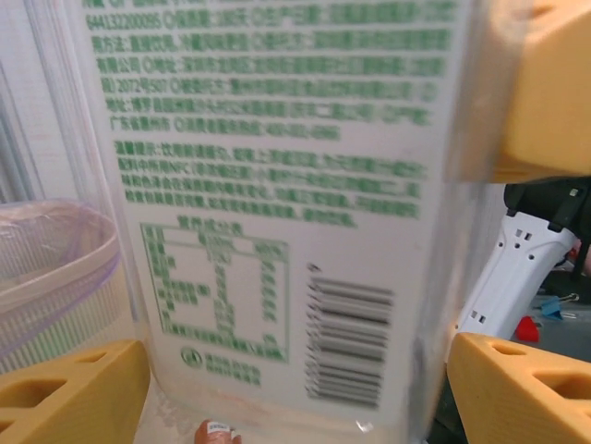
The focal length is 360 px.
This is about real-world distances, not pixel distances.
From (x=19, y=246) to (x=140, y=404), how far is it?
574 millimetres

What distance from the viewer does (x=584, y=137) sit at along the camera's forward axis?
0.066 m

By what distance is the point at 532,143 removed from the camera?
61 mm

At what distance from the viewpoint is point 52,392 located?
71mm

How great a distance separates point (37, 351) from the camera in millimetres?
367

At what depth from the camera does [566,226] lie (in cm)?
36.4

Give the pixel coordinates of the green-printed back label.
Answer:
(276, 231)

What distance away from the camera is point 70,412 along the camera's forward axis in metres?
0.064

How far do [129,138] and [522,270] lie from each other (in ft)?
1.409

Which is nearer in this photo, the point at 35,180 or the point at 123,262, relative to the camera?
the point at 123,262

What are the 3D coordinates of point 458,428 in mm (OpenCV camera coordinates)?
(193, 242, 413)

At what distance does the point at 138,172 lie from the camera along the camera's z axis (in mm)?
62

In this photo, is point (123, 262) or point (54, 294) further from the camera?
point (123, 262)

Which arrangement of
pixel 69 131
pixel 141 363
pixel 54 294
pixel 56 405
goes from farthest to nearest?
pixel 69 131 → pixel 54 294 → pixel 141 363 → pixel 56 405

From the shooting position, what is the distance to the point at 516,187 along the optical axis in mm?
401

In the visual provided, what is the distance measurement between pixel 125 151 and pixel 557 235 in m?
0.434

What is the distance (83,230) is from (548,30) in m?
0.589

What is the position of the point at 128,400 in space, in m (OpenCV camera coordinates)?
(-0.039, 0.043, 0.085)
